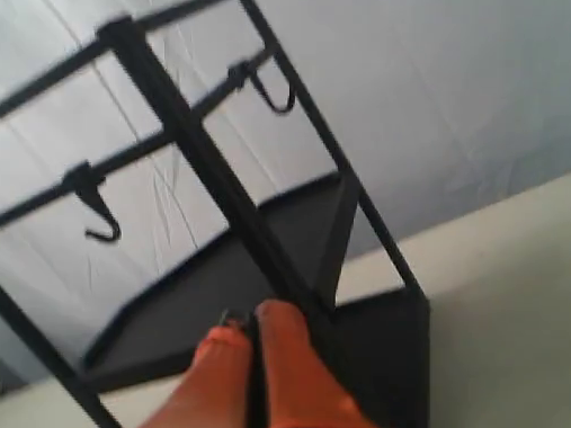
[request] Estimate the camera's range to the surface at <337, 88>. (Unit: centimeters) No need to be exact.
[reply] 72 centimeters
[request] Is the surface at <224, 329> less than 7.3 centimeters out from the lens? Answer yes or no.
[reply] no
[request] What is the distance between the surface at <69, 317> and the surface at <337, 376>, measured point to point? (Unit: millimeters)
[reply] 811 millimeters
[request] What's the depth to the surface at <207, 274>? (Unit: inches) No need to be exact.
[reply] 19 inches
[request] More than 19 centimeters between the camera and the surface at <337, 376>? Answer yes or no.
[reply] yes
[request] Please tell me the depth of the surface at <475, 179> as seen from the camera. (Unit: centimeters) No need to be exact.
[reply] 74 centimeters
